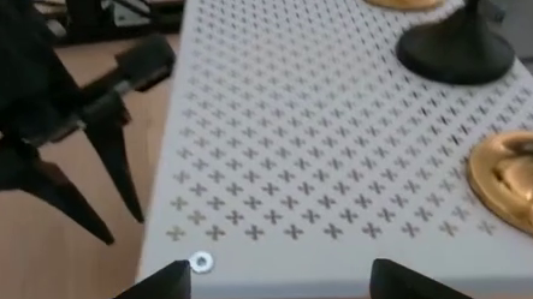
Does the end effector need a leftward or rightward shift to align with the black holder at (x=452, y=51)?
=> From what I can see, right.
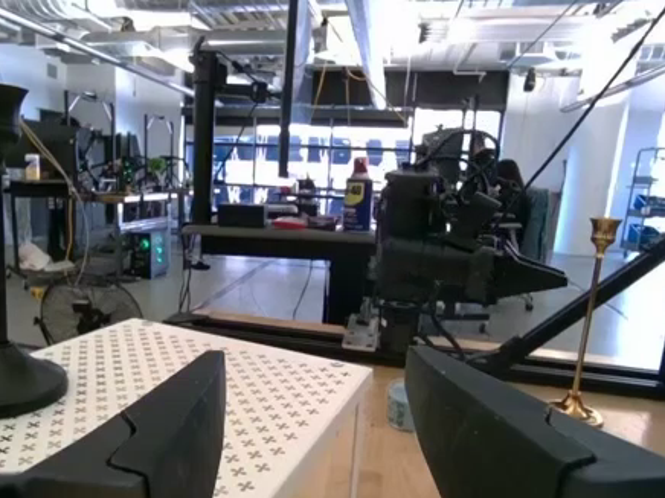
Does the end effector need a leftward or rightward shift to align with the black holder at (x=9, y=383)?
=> From what I can see, left.
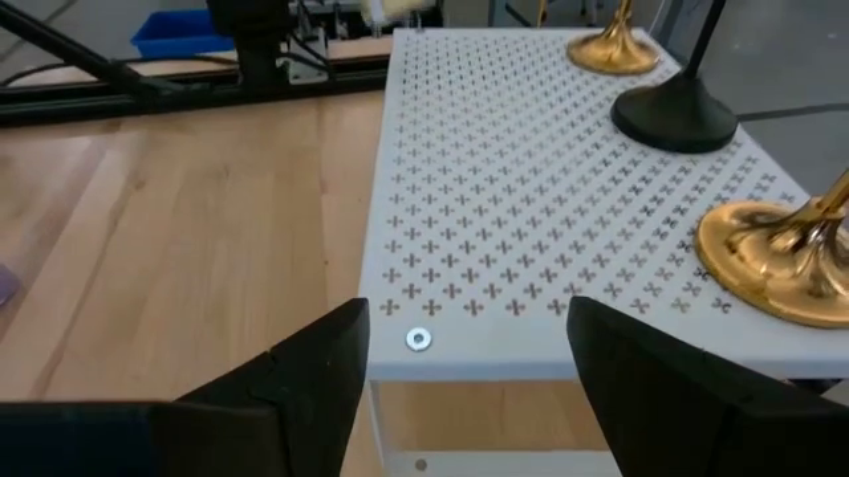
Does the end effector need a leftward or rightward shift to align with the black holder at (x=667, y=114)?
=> From what I can see, right.
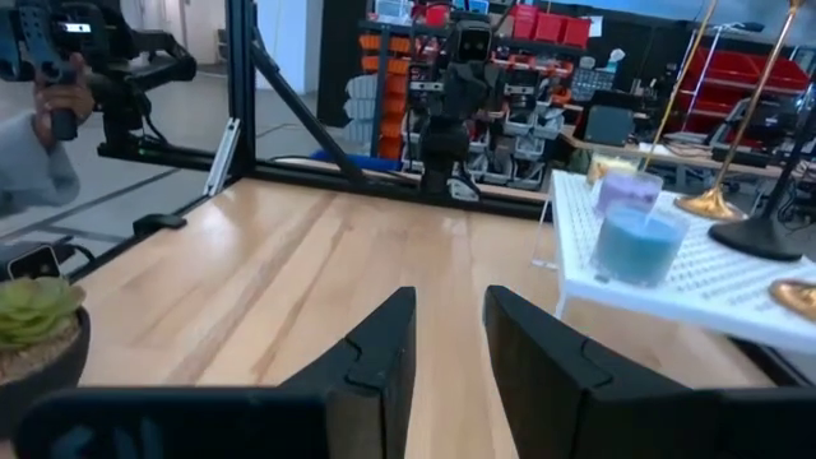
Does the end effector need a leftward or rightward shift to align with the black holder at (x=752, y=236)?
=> From what I can see, right.
